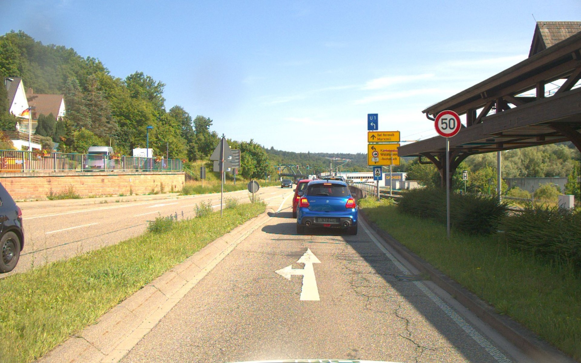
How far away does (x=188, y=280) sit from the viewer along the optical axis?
276 inches

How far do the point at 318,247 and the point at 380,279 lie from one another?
3354mm

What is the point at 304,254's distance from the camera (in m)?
9.75

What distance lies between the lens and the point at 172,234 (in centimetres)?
1074

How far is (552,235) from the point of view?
8053 millimetres

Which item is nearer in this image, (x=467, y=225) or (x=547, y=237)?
(x=547, y=237)

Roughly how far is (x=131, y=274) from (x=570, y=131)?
974 cm

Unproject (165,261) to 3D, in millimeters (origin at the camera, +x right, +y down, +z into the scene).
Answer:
(-1960, 1194, 7361)

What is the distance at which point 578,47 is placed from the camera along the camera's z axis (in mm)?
10931

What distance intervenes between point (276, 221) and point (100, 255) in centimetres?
898

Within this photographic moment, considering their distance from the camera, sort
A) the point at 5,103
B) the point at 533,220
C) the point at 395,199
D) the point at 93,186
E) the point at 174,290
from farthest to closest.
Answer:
1. the point at 5,103
2. the point at 93,186
3. the point at 395,199
4. the point at 533,220
5. the point at 174,290

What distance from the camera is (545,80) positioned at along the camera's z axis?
1343 centimetres

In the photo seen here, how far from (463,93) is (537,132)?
13.7ft

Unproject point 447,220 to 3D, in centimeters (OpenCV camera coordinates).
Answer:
(445, 118, 1426)

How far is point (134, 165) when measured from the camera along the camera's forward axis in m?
34.6

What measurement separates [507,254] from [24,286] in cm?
737

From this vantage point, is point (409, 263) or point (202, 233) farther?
point (202, 233)

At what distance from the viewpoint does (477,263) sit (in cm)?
788

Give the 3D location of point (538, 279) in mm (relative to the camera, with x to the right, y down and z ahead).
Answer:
(3004, 1183, 6034)

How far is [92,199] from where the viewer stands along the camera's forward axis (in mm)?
26551

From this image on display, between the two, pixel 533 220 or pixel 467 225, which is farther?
pixel 467 225

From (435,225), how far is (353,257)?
16.9ft

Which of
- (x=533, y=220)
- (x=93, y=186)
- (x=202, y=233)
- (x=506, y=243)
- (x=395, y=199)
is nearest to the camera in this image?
(x=533, y=220)
